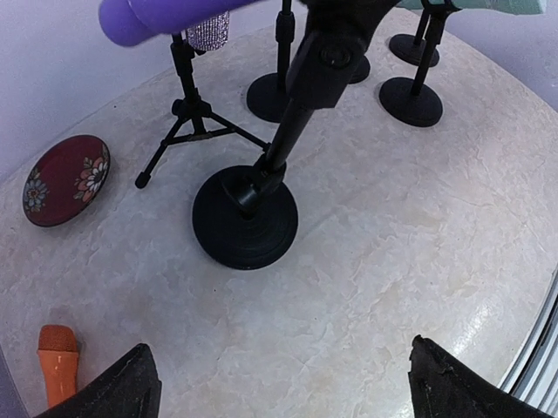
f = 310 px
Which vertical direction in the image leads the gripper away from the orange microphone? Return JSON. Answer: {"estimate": "up"}
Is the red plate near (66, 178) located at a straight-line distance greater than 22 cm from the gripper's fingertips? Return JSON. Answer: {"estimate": true}
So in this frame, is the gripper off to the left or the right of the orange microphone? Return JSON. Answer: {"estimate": "right"}
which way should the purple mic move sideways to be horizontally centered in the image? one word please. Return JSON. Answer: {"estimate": "right"}
